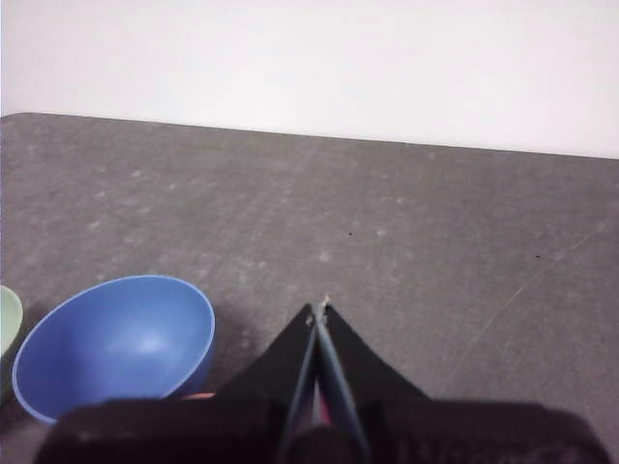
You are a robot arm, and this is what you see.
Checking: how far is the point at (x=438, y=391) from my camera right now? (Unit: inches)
About 15.1 inches from the camera.

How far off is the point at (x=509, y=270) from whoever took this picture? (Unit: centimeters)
The point at (x=509, y=270) sits about 50.6 centimeters away.

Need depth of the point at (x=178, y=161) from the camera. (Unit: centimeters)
The camera is 73.6 centimeters from the point at (x=178, y=161).

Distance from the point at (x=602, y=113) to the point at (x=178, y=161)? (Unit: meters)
It comes to 0.691 meters.

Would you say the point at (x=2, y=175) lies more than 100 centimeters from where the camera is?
No

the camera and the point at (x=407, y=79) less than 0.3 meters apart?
No

